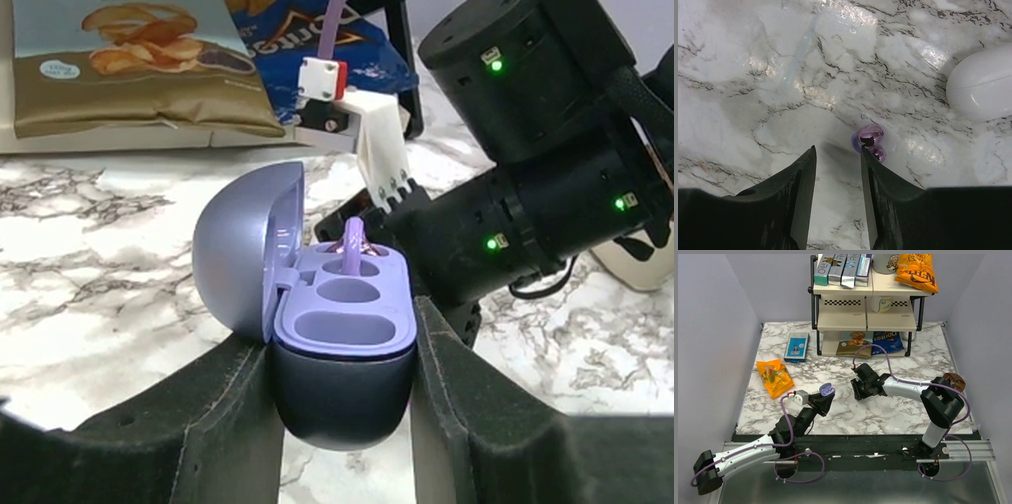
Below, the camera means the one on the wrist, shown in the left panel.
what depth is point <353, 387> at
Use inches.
Its depth is about 4.1 inches.

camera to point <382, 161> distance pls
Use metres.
The camera is 0.293 metres from point <382, 161>.

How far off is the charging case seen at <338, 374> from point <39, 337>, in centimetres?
I'd say 28.7 centimetres.

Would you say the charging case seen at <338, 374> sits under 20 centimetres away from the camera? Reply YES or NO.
YES

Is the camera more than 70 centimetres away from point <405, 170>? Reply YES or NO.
NO

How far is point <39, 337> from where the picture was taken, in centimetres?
Estimated at 33.7 centimetres.

